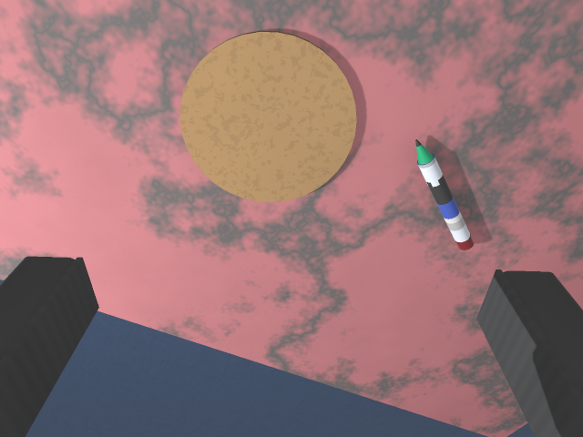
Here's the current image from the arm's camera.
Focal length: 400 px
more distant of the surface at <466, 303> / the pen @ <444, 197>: surface at <466, 303>
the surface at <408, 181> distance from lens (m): 0.26
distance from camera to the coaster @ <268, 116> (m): 0.23
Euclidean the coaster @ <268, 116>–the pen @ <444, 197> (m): 0.12
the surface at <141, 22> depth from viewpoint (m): 0.20
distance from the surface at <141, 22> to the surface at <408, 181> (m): 0.18
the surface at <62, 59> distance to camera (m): 0.21
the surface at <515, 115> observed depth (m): 0.23
